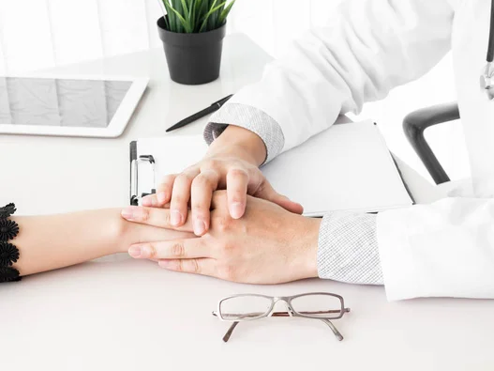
I'm curious how wide the black plant pot at [192, 54] is. Reply in plain English.
About 89 mm, judging by the image.
What is the longest dimension of the eyeglasses at [293, 309]? Reply in plain English.
Maybe 130 mm.
How long does the clipboard at [298, 169] measure from end to end? Reply in plain English.
310 mm.
